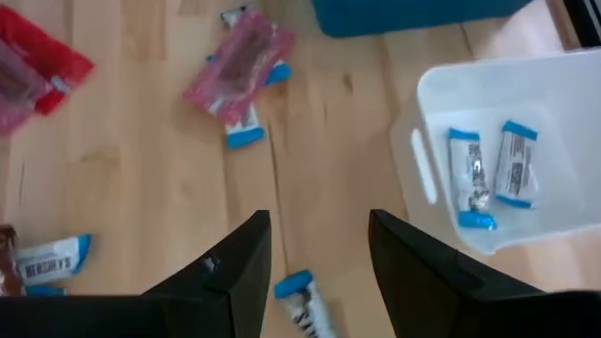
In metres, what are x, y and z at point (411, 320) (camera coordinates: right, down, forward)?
(0.026, 0.036, 0.079)

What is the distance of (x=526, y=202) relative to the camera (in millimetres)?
293

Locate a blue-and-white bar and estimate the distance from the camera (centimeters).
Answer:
[306, 305], 25.7 centimeters

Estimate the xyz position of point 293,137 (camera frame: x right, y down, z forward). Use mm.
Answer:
(-7, -29, 309)

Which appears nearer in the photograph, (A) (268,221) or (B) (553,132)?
(A) (268,221)

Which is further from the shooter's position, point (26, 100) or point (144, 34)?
point (144, 34)

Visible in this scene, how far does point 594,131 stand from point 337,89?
239 mm

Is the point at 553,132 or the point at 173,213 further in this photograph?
the point at 553,132

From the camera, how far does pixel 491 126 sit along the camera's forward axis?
329 millimetres

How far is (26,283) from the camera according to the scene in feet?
0.792

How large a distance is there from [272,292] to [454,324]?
8.90 inches

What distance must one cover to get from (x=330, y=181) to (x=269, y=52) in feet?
0.439

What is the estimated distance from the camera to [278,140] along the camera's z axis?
307 millimetres

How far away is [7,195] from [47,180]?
0.031 metres

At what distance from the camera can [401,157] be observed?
29.8cm

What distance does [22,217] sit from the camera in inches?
10.45

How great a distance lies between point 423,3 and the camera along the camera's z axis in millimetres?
312

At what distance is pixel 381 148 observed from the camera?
31.6 cm
